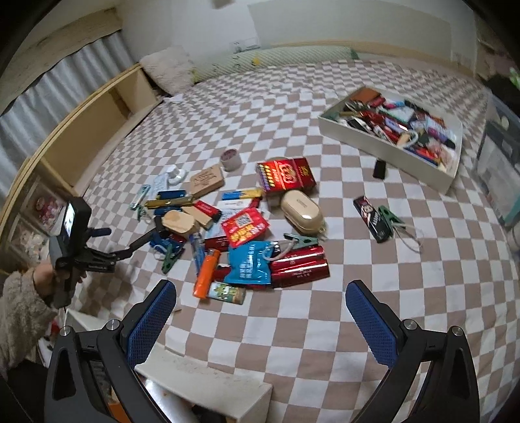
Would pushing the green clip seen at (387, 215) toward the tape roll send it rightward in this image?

no

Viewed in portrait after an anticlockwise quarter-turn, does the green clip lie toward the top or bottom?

top

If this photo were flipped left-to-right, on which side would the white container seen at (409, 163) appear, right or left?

left

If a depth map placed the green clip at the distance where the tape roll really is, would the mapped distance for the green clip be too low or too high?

too high

